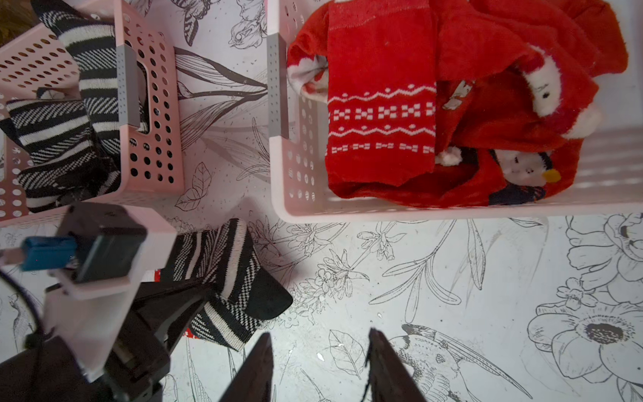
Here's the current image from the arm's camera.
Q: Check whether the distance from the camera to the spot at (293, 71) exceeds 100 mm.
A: Yes
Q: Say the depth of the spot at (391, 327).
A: 247 mm
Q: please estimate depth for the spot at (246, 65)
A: 312 mm
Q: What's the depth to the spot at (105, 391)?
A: 155 mm
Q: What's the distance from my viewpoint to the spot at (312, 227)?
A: 276 mm
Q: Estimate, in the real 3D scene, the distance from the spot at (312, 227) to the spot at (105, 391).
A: 191 mm
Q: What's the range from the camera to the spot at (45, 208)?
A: 298 mm
